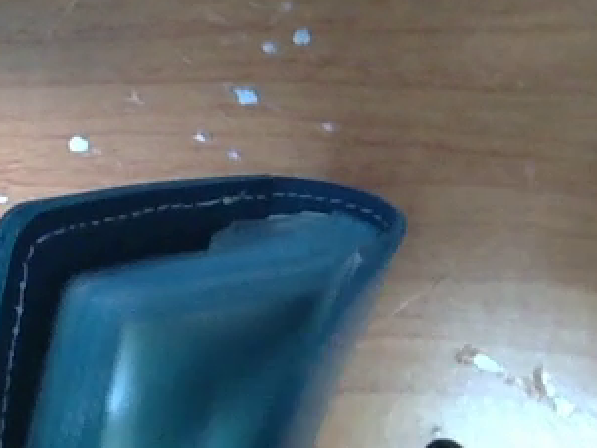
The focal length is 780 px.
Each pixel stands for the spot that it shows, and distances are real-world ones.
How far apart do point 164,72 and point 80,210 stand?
0.063 m

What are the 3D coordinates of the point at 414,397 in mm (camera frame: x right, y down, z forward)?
(20, 31, 146)

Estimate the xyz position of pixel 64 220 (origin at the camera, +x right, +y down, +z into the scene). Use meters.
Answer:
(-0.029, 0.000, 0.095)

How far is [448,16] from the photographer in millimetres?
132

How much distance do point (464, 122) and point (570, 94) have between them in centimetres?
1.6

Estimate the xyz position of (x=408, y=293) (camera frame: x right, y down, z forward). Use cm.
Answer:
(1.9, 1.2, 14.3)

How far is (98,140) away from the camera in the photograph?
16.2cm

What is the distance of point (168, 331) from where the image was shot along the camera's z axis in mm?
84

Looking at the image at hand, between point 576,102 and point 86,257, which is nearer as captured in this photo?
point 86,257

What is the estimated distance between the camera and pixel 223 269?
9.3 centimetres

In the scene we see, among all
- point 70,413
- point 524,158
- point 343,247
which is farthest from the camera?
point 524,158

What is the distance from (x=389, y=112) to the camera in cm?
13.8

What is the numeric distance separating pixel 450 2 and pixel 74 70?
0.078 m

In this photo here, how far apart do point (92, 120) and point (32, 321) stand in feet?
0.261

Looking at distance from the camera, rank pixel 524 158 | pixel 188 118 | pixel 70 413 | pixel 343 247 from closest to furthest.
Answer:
pixel 70 413 < pixel 343 247 < pixel 524 158 < pixel 188 118

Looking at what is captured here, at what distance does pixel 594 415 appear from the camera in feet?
0.445

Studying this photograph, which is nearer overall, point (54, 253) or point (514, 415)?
point (54, 253)

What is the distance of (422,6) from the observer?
133 mm

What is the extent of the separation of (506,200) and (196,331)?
6.8 cm

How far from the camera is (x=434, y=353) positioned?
14.3cm

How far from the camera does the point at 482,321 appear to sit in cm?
13.9

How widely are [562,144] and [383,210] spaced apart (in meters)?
0.030
